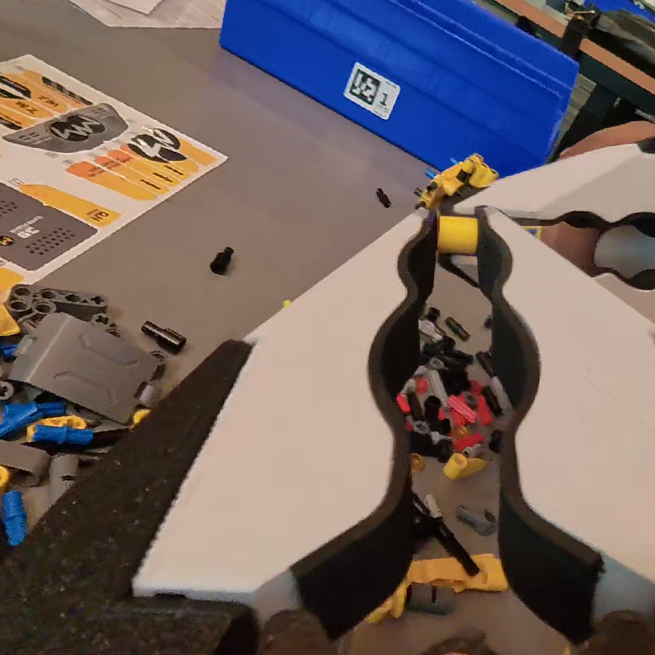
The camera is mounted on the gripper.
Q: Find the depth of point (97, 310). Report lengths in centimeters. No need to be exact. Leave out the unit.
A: 27
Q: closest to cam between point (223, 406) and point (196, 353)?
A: point (223, 406)
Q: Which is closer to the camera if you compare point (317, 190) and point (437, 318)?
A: point (437, 318)
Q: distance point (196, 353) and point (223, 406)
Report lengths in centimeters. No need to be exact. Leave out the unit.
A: 19
